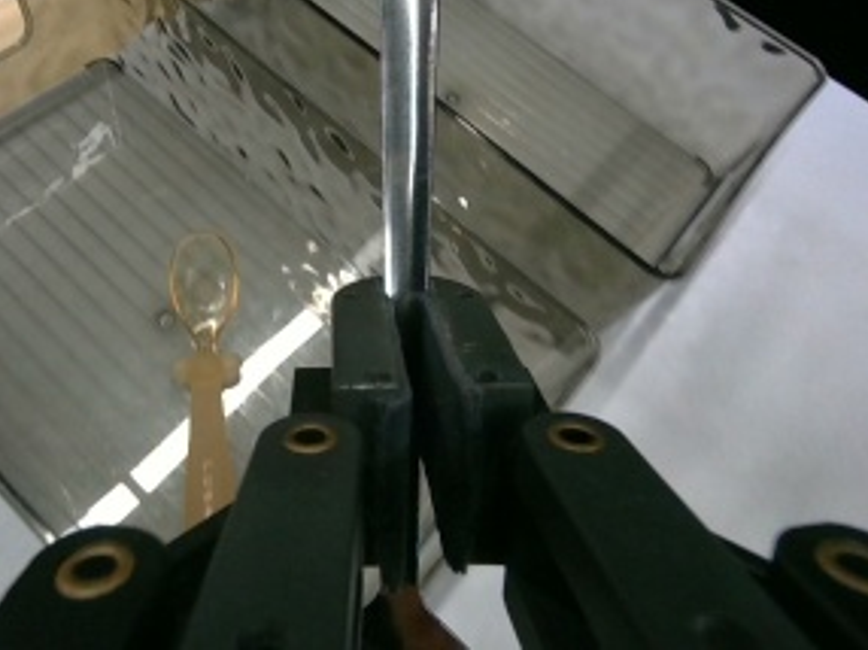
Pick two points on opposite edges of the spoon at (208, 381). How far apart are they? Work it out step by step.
Real size ~ 2.1 cm
Edges: (180, 381), (235, 381)
Size in the image = 235 - 180 = 55 px
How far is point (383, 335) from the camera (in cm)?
8.3
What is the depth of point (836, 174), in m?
0.37
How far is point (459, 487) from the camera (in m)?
0.07
